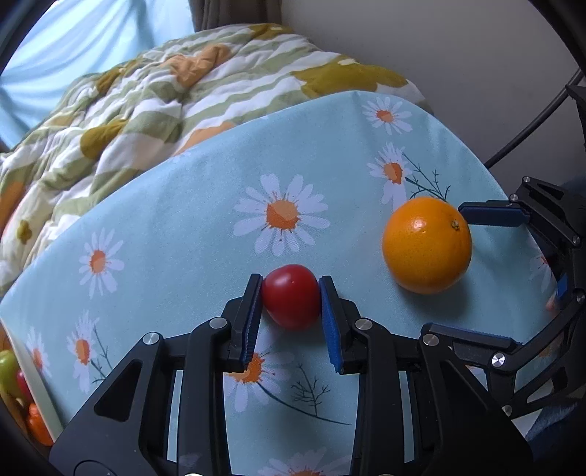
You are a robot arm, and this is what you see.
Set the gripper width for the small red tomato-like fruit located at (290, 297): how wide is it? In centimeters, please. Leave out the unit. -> 2.8
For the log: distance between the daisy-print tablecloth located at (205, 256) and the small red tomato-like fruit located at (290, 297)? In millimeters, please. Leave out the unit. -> 64
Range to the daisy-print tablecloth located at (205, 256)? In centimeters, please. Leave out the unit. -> 13.3
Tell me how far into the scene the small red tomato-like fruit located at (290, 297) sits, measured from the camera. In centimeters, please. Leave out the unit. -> 10.0
